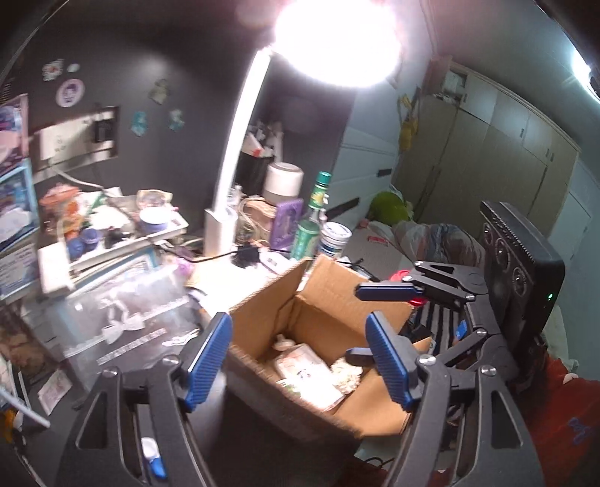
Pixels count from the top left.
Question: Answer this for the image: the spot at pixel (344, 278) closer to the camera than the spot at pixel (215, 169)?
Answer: yep

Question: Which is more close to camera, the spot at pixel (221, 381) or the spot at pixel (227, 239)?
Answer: The spot at pixel (221, 381) is the nearer one.

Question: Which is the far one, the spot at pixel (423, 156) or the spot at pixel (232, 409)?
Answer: That would be the spot at pixel (423, 156).

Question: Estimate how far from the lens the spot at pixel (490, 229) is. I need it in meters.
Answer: Roughly 0.130 metres.

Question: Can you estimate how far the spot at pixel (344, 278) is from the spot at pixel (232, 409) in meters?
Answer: Straight line: 0.247 metres.

